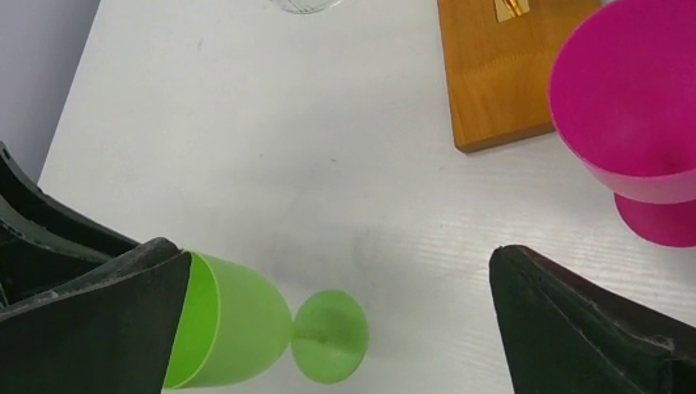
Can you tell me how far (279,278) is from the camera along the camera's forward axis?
520 millimetres

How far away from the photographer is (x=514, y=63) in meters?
0.424

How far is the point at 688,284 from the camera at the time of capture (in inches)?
13.64

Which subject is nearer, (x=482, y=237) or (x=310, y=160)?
(x=482, y=237)

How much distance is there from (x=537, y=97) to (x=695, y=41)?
0.170m

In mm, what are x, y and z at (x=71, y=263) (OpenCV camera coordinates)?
(-154, 37, 314)

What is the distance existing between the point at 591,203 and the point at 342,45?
0.930 feet

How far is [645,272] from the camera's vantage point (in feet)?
1.184

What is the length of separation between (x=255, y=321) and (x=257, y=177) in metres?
0.238

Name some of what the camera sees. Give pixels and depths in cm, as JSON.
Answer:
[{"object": "pink goblet", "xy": [661, 79], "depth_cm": 26.1}]

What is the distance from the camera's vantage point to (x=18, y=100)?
81.7 cm

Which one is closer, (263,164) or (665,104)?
(665,104)

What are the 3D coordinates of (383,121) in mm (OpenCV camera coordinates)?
(32, -68, 500)

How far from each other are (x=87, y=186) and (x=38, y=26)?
0.288 metres

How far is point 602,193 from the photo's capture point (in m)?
0.387

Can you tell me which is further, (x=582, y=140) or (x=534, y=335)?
(x=582, y=140)

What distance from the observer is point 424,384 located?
1.382 ft

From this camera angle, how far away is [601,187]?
1.272ft
